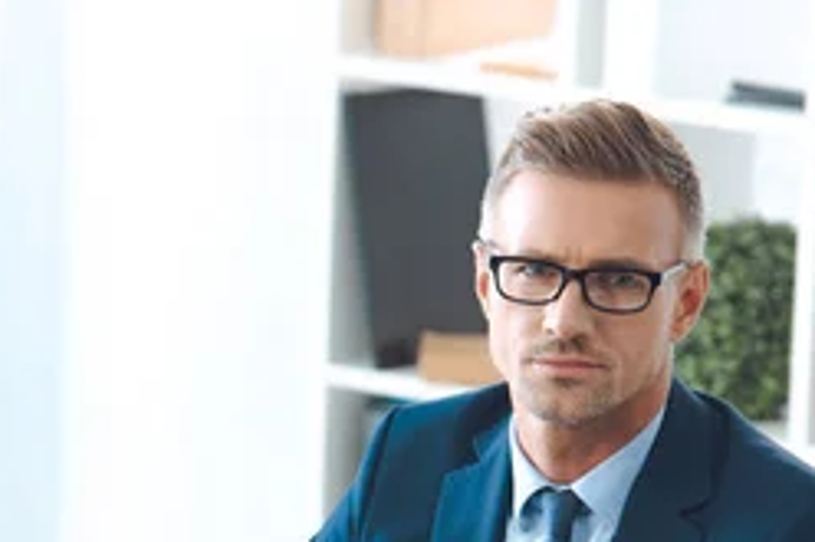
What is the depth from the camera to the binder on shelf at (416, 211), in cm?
668.7
